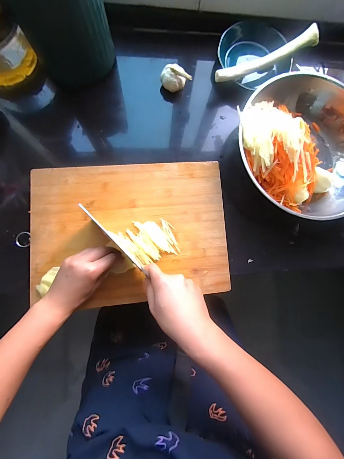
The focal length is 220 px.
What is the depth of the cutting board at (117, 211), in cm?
44.1
